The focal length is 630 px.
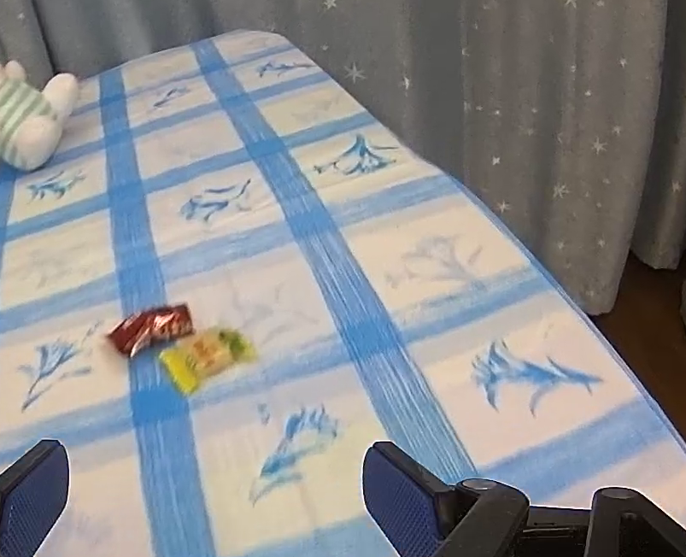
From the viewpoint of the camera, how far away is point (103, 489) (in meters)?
0.279

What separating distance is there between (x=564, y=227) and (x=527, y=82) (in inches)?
12.51

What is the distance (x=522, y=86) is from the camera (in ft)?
3.529

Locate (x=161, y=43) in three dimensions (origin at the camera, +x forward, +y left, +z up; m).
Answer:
(0.762, 0.224, 0.305)

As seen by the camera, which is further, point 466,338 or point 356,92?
point 356,92

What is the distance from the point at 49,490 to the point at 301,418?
203mm

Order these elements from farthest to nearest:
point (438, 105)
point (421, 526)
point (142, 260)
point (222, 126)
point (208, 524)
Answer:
point (438, 105), point (222, 126), point (142, 260), point (208, 524), point (421, 526)

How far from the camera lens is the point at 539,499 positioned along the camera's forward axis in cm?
25.6

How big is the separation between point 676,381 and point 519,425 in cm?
114.0

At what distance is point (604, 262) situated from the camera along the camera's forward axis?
4.187 feet

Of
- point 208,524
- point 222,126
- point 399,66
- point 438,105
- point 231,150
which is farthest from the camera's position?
point 438,105

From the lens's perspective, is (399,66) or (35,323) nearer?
(35,323)

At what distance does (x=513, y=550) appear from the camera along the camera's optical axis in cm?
8.3

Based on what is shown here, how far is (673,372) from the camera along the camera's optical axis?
1238 millimetres

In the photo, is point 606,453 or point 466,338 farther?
point 466,338

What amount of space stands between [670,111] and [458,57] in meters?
0.506

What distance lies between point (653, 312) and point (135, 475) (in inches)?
53.69

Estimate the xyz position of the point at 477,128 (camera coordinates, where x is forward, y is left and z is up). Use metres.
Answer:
(1.130, -0.252, 0.270)

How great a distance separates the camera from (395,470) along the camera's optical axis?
110 mm

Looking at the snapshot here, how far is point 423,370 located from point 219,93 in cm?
40.2

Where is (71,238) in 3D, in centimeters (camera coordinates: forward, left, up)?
(44.0, 19.8, 3.0)

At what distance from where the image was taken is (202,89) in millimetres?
625

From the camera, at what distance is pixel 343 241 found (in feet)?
1.329
